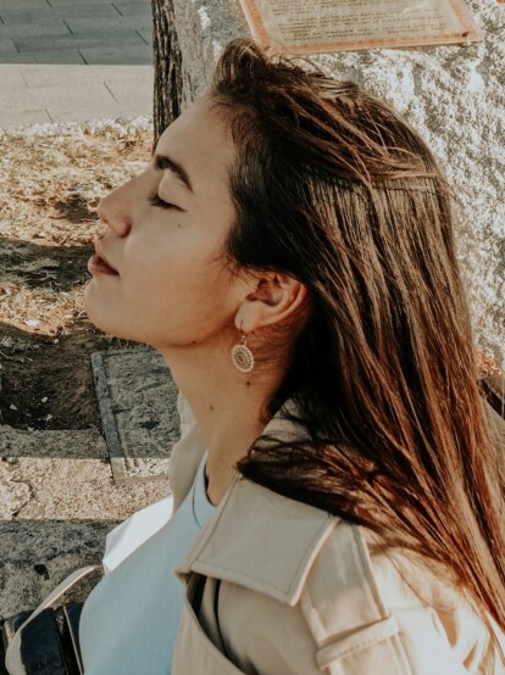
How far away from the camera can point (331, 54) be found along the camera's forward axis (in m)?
3.63

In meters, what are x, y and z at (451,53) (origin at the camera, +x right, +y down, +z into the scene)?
(0.54, -0.77, 3.71)

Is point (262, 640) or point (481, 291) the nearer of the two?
point (262, 640)

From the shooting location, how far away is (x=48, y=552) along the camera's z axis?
311 centimetres

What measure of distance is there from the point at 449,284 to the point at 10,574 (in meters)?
1.70

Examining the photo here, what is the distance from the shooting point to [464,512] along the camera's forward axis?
5.29 feet

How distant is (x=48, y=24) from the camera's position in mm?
9189

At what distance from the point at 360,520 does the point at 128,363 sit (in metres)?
2.72

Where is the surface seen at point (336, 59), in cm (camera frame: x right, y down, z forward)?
(22, -73, 362)

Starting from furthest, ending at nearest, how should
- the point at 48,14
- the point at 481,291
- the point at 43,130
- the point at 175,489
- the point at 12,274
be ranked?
the point at 48,14
the point at 43,130
the point at 12,274
the point at 481,291
the point at 175,489

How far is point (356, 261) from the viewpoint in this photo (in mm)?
1574

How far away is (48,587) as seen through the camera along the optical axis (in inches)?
120

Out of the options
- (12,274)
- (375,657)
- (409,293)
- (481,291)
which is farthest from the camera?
(12,274)

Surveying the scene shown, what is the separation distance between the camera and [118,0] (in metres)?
9.92

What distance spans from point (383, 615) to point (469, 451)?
36 centimetres

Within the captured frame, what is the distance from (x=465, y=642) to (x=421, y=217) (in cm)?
48

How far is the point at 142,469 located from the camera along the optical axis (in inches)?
139

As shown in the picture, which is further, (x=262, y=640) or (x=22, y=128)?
(x=22, y=128)

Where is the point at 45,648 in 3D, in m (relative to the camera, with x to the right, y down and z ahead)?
(-0.33, 0.50, 2.28)

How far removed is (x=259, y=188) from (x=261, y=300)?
0.13 m

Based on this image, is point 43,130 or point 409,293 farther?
point 43,130

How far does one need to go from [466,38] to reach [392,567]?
99.7 inches

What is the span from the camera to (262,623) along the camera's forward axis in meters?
1.37
